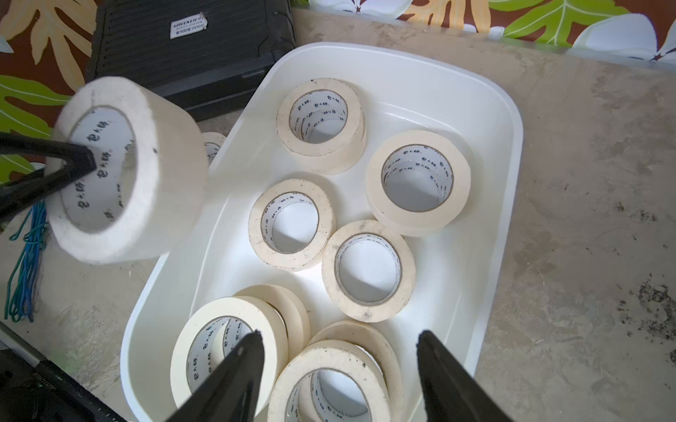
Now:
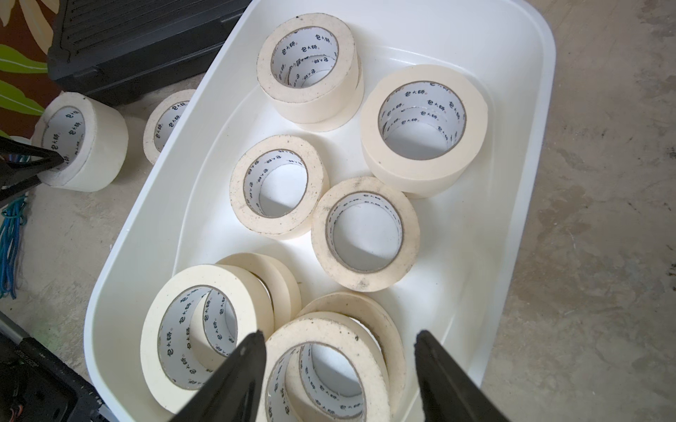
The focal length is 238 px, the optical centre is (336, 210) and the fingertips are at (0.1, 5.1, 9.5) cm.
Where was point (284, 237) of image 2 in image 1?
[296, 270]
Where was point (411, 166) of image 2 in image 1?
[409, 216]
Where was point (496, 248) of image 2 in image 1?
[478, 285]
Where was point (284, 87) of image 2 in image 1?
[301, 142]
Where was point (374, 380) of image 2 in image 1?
[379, 401]
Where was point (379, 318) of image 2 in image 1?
[381, 346]
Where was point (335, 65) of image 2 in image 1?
[345, 126]
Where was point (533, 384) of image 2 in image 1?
[511, 404]
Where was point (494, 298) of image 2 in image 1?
[476, 332]
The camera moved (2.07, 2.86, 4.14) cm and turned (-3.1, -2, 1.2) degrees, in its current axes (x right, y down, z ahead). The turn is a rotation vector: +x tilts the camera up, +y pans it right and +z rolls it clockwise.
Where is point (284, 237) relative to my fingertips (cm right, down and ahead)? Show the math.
Same point in image 1: (296, 270)
Lens distortion: small
With the camera's turn undone = (296, 270) rotated by (3.1, 2, -1.2) degrees = (306, 257)
Parallax in x = 306 - 284 = 22 px
Pixels from centre = 306 - 336 = -30 px
Depth = (focal length * move right - pixels from centre * move ahead) / parallax = (238 * 2.07 - (-30) * 4.14) / 22 = (492.66 - (-124.2)) / 22 = 616.86 / 22 = 28.0 cm
Right of the camera ≈ -6.1 cm
Down from the camera ≈ 3.0 cm
From the fingertips = (right, down, depth) - fingertips = (-6.1, 3.0, 28.0) - (0.1, 5.1, 9.5) = (-6.2, -2.1, 18.5) cm
Is that point where the fingertips would close? no
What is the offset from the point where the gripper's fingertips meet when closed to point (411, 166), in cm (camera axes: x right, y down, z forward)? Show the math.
Same point in image 1: (409, 216)
Lens distortion: small, but non-square pixels can throw off triangulation
Depth ≈ 21.6 cm
Right of the camera ≈ 6.9 cm
Down from the camera ≈ -3.7 cm
From the fingertips = (right, down, depth) - fingertips = (6.9, -3.7, 21.6) - (0.1, 5.1, 9.5) = (6.8, -8.8, 12.1) cm
Is that point where the fingertips would close? no
